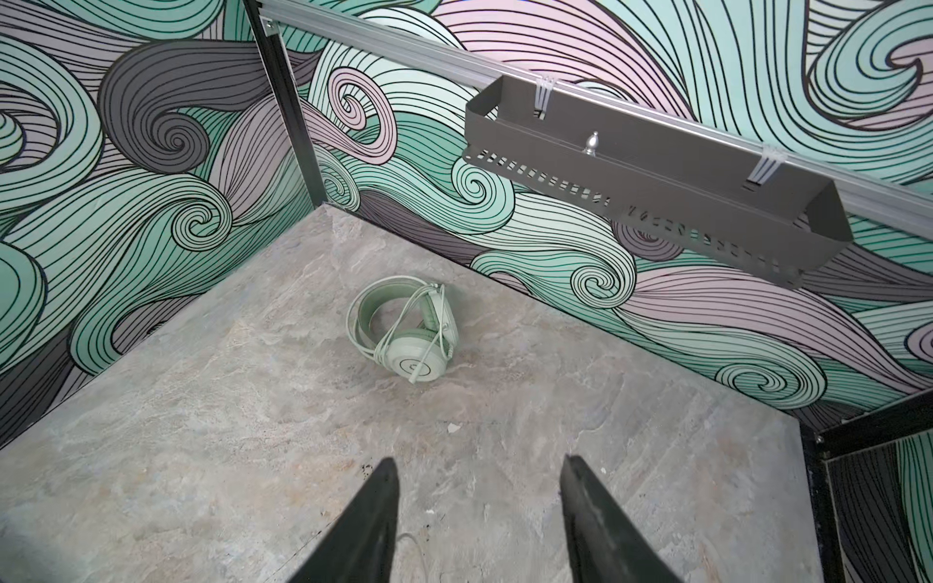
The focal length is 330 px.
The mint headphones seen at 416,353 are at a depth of 519 millimetres.
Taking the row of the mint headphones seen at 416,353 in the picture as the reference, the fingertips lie below it.
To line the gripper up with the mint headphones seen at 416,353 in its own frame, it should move 95 millimetres left and 234 millimetres down.
